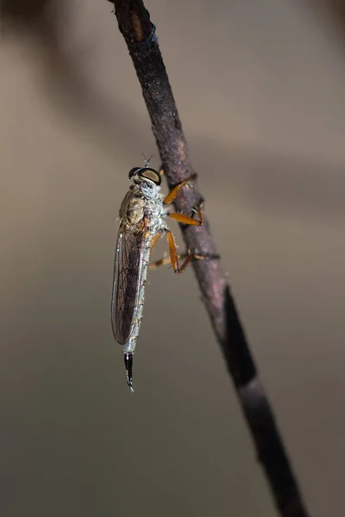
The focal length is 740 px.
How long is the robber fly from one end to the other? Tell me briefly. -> About 1.9 cm.
